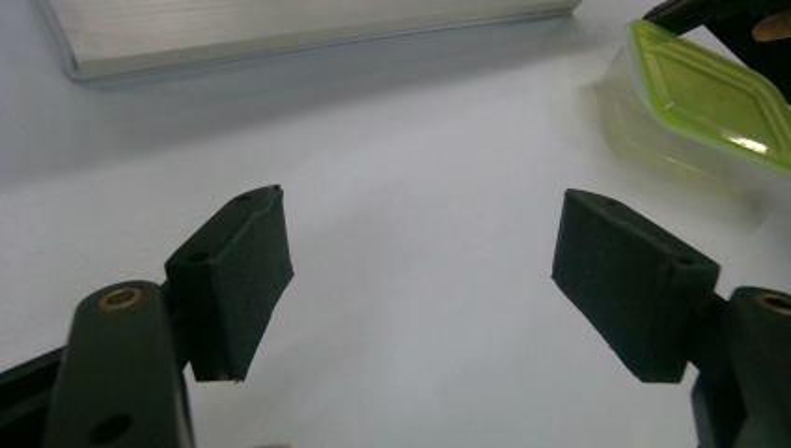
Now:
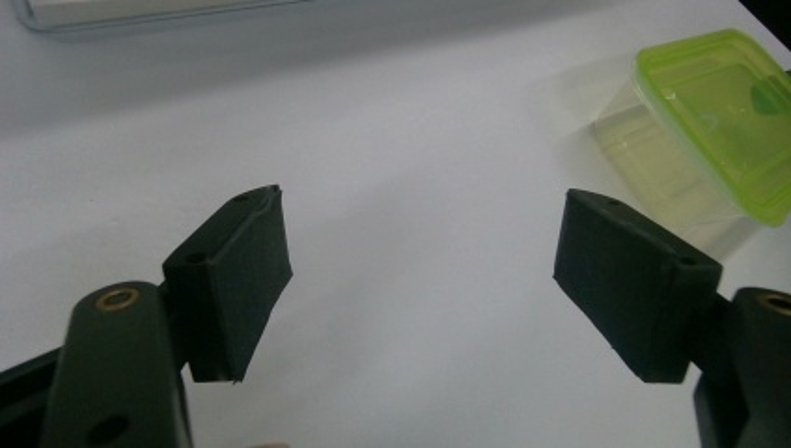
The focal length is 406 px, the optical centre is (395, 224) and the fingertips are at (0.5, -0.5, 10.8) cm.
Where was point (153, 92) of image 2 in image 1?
[179, 134]
